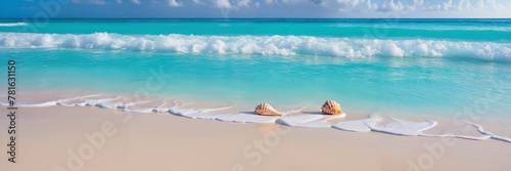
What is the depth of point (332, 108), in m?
5.078
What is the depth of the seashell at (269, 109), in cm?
497.3
